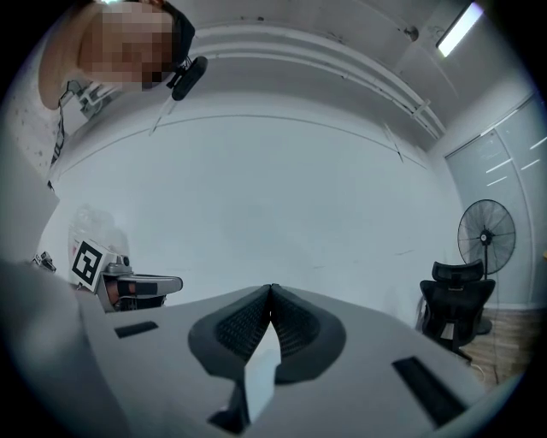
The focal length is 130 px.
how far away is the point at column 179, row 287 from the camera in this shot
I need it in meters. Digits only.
0.159
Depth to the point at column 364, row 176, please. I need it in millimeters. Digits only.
833
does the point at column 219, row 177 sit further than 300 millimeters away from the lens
Yes
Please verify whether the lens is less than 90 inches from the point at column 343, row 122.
Yes
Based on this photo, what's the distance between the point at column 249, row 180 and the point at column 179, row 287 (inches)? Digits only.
24.8
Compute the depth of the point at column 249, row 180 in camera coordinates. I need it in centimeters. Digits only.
69.9
